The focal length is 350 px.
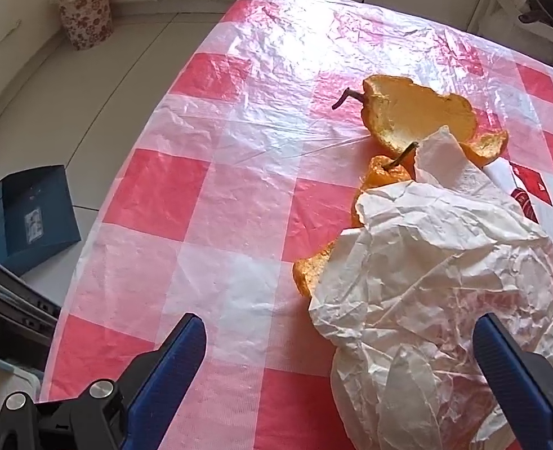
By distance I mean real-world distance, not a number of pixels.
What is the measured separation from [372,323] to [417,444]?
4.7 cm

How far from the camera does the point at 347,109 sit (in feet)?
0.796

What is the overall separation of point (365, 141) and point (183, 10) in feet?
3.912

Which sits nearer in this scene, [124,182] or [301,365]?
[301,365]

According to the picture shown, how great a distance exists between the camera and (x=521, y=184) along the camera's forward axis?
0.697 feet

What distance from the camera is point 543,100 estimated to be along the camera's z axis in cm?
27.1

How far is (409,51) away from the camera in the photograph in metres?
0.287

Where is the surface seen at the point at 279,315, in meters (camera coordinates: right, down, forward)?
(0.001, 0.044, 0.167)

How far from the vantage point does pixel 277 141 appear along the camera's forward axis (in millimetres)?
224

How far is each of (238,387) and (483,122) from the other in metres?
0.268

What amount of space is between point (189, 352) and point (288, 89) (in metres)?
0.206

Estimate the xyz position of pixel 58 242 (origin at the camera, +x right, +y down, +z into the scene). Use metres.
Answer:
(-0.476, 0.037, 0.642)

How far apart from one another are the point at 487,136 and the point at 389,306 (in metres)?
0.165

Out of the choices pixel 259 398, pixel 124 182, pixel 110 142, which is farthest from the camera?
pixel 110 142

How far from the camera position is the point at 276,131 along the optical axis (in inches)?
8.97

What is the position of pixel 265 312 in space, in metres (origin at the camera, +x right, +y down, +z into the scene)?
(-0.006, 0.043, 0.168)

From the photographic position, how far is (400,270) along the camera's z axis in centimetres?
11.5

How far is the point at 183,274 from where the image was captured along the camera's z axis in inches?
6.93

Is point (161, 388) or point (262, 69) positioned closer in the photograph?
point (161, 388)

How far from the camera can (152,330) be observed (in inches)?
6.32

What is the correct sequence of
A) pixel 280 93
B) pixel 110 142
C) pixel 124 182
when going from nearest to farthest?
pixel 124 182, pixel 280 93, pixel 110 142

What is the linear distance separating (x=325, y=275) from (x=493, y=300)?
6.3 centimetres

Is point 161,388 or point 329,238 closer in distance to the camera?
point 161,388
